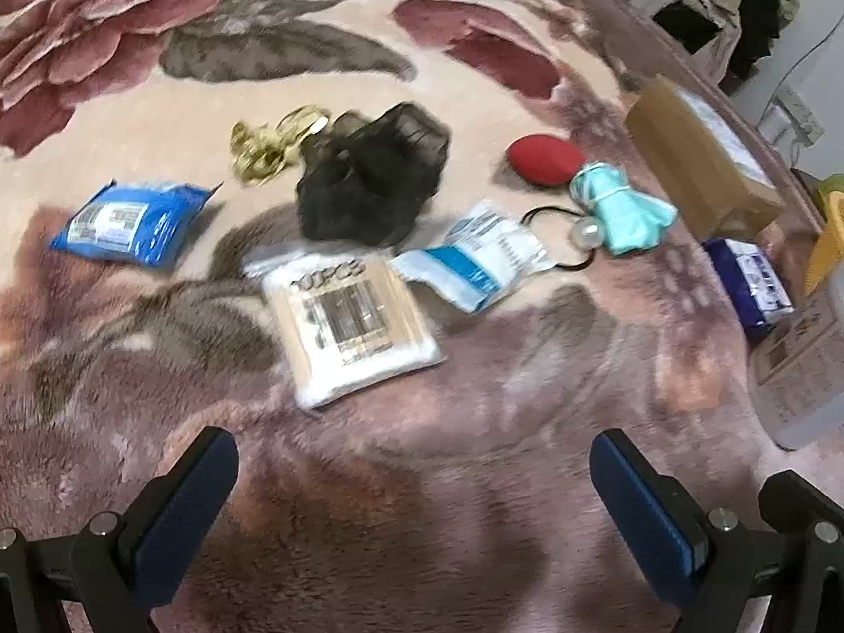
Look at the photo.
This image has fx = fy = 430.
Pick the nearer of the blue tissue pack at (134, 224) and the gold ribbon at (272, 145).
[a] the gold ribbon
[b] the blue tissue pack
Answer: b
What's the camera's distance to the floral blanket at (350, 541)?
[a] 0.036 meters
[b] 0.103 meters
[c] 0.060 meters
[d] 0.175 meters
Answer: d
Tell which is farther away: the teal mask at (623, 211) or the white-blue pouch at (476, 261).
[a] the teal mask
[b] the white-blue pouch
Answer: a
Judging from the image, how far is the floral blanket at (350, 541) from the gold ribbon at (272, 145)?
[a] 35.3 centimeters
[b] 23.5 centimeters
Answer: b
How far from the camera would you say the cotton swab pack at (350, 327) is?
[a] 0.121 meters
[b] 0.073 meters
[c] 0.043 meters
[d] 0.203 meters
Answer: d
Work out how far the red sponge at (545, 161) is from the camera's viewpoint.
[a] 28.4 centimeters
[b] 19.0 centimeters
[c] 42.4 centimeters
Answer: a
